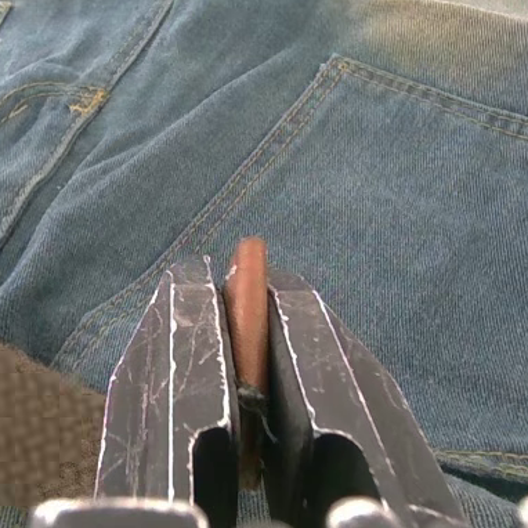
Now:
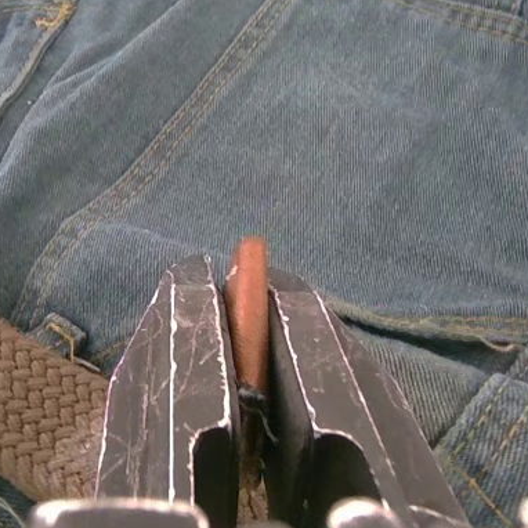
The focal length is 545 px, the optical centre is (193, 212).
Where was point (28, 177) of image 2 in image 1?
[51, 267]
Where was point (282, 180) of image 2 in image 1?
[316, 285]
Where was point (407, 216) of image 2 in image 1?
[449, 332]
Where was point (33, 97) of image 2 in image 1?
[63, 182]
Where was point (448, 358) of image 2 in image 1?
[506, 499]
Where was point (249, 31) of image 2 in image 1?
[283, 125]
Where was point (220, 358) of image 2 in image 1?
on the gripper
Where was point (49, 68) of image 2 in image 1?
[79, 153]
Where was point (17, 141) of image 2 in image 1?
[42, 228]
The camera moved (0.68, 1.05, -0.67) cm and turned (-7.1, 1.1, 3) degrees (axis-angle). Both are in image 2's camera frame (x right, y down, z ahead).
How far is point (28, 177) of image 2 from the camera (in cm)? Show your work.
In image 1: (51, 267)
Lens distortion: small
With the camera's turn undone = (51, 267) rotated by (7.1, -1.1, -3) degrees = (42, 207)
Disparity in y = 207 − 177 = 30 px
Pixels from centre = 207 − 212 = -5 px
Depth = (focal length × move down − pixels from centre × move ahead) / disparity = (545 × 1.05 − (-5) × (-0.67)) / 30 = (572.25 − 3.35) / 30 = 568.9 / 30 = 19.0 cm
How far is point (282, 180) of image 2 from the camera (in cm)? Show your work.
In image 1: (316, 285)
Lens distortion: small
With the camera's turn undone = (316, 285) rotated by (7.1, -1.1, -3) degrees = (306, 211)
Disparity in y = 211 − 180 = 31 px
Pixels from centre = 211 − 212 = -1 px
Depth = (focal length × move down − pixels from centre × move ahead) / disparity = (545 × 1.05 − (-1) × (-0.67)) / 31 = (572.25 − 0.67) / 31 = 571.58 / 31 = 18.4 cm
